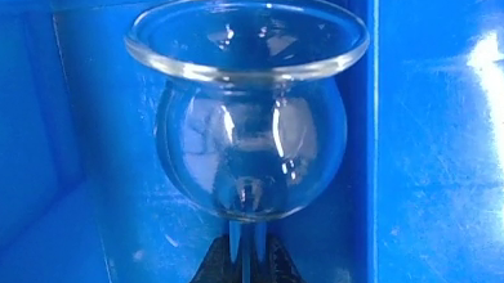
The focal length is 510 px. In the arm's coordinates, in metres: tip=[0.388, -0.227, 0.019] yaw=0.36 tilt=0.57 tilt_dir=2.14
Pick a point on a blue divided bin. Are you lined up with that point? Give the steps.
Blue divided bin: at (486, 219)
Going straight down, the gripper lands at: (251, 249)
Error right in the image ≈ 0.066 m
Error up in the image ≈ 0.013 m
Image right, in the arm's axes = (cos(yaw), sin(yaw)) = (cos(0.36), sin(0.36)) = (0.936, 0.352)
Image up, in the arm's axes = (-sin(yaw), cos(yaw)) = (-0.352, 0.936)
Move = error right × image right + error up × image up = 0.066 × (0.936, 0.352) + 0.013 × (-0.352, 0.936) = (0.057, 0.035) m
Goal = tip + move = (0.388, -0.227) + (0.057, 0.035) = (0.445, -0.192) m
Length of the move = √(0.057² + 0.035²) = 0.067 m
Lined up (within 0.02 m)? 0.067 ≥ 0.02, so no
